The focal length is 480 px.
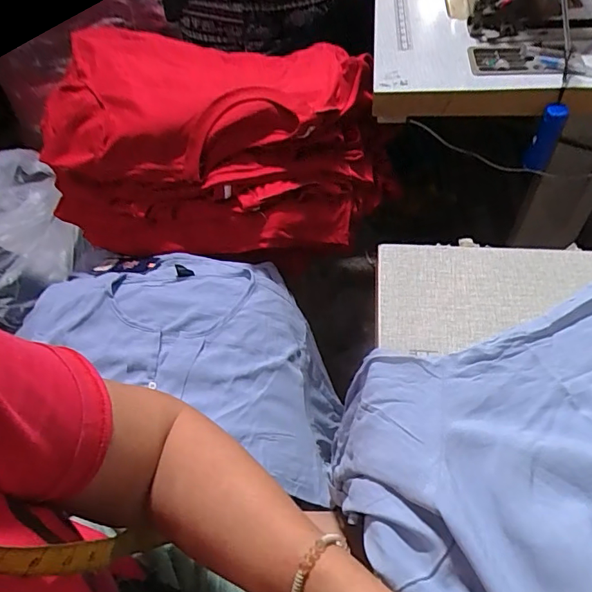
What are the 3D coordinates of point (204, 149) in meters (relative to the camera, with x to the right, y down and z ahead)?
(-0.134, -0.216, 0.714)

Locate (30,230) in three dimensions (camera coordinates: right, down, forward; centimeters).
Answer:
(-63.5, -15.6, 115.7)

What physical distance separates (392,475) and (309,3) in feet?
3.220

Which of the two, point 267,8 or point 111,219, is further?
point 267,8

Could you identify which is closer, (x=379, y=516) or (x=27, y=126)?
(x=379, y=516)

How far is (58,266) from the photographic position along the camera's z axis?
3.940ft

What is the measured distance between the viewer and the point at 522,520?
28.8 cm

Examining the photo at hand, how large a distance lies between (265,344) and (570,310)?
393 mm

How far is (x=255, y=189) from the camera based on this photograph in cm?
71.2

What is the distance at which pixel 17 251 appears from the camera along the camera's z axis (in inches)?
45.15

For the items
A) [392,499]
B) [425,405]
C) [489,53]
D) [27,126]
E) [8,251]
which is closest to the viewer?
[392,499]

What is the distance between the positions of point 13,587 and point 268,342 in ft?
1.533

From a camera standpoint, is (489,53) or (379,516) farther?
(489,53)

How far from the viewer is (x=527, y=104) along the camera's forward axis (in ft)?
2.110

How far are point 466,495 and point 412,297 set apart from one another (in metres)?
0.173

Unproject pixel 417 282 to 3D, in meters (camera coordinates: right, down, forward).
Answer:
(0.110, -0.012, 0.435)

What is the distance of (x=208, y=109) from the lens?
69.7cm

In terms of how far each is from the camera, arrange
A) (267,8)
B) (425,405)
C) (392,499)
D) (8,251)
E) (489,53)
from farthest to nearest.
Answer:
(8,251) > (267,8) > (489,53) > (425,405) > (392,499)

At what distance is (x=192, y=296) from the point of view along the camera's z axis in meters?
0.707

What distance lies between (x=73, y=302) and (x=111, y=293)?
0.072 meters

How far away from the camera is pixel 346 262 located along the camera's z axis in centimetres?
143.8

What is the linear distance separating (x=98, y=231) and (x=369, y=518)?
68.0cm

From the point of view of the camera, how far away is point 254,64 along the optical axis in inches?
33.08
